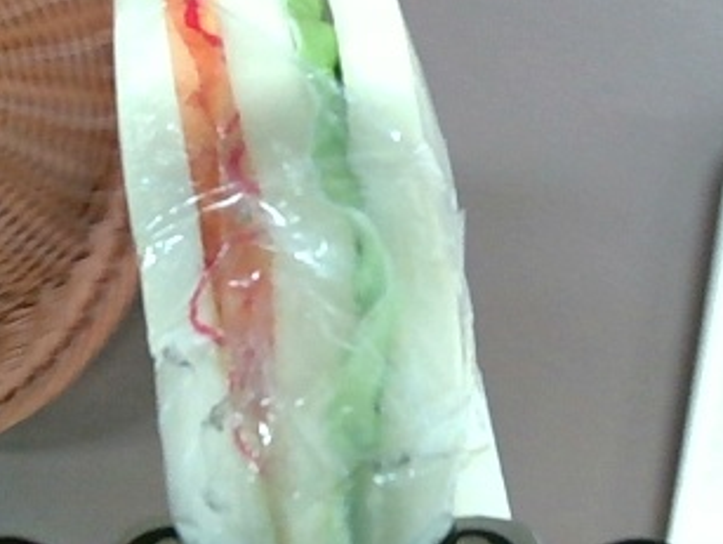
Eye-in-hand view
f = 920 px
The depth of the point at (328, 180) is thirteen centimetres.
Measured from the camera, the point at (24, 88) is thirty-six centimetres away.
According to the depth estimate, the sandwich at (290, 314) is thirteen centimetres from the camera.
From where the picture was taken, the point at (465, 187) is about thirty-five centimetres away.
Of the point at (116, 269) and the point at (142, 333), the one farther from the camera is the point at (142, 333).
